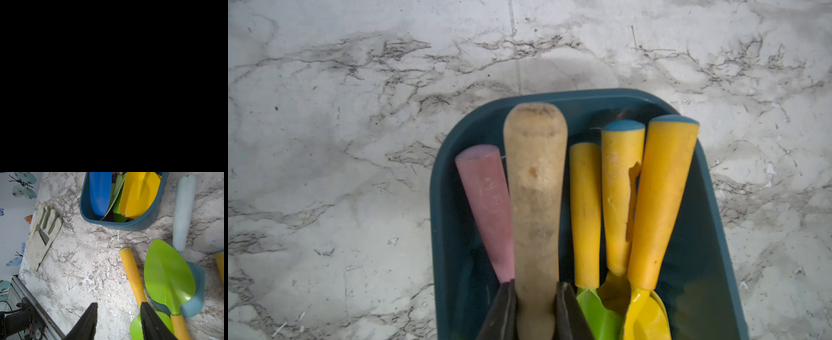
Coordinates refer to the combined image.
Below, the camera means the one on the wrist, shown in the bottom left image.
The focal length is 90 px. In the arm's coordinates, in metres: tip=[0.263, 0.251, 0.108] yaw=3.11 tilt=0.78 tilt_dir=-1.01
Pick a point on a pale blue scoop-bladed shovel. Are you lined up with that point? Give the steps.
Pale blue scoop-bladed shovel: pixel (184, 211)
Going straight down, the gripper lands at: (137, 294)
Gap right in the image ≈ 0.073 m
Gap up in the image ≈ 0.116 m
Image right, in the arm's axes = (cos(yaw), sin(yaw)) = (cos(3.11), sin(3.11)) = (-1.000, 0.032)
Image up, in the arm's axes = (-sin(yaw), cos(yaw)) = (-0.032, -1.000)
Move = gap right * image right + gap up * image up = 0.073 * (-1.000, 0.032) + 0.116 * (-0.032, -1.000) = (-0.077, -0.114) m
Target = tip + move = (0.263, 0.251) + (-0.077, -0.114) = (0.186, 0.137) m
Length of the move = sqrt((-0.077)^2 + (-0.114)^2) = 0.138 m
Lined up (within 0.02 m)? 0.138 >= 0.02, so no
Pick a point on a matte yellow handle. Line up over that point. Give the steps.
Matte yellow handle: pixel (132, 274)
Going straight down, the gripper lands at: (137, 294)
Gap right in the image ≈ -0.009 m
Gap up in the image ≈ 0.032 m
Image right, in the arm's axes = (cos(yaw), sin(yaw)) = (cos(3.11), sin(3.11)) = (-1.000, 0.032)
Image up, in the arm's axes = (-sin(yaw), cos(yaw)) = (-0.032, -1.000)
Move = gap right * image right + gap up * image up = -0.009 * (-1.000, 0.032) + 0.032 * (-0.032, -1.000) = (0.008, -0.032) m
Target = tip + move = (0.263, 0.251) + (0.008, -0.032) = (0.271, 0.219) m
Length of the move = sqrt(0.008^2 + (-0.032)^2) = 0.033 m
Lined up before the move (within 0.02 m)? 0.033 >= 0.02, so no
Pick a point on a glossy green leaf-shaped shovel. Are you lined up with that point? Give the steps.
Glossy green leaf-shaped shovel: pixel (168, 276)
Going straight down, the gripper lands at: (137, 294)
Gap right in the image ≈ 0.048 m
Gap up in the image ≈ 0.029 m
Image right, in the arm's axes = (cos(yaw), sin(yaw)) = (cos(3.11), sin(3.11)) = (-1.000, 0.032)
Image up, in the arm's axes = (-sin(yaw), cos(yaw)) = (-0.032, -1.000)
Move = gap right * image right + gap up * image up = 0.048 * (-1.000, 0.032) + 0.029 * (-0.032, -1.000) = (-0.049, -0.027) m
Target = tip + move = (0.263, 0.251) + (-0.049, -0.027) = (0.214, 0.224) m
Length of the move = sqrt((-0.049)^2 + (-0.027)^2) = 0.056 m
Lined up (within 0.02 m)? 0.056 >= 0.02, so no
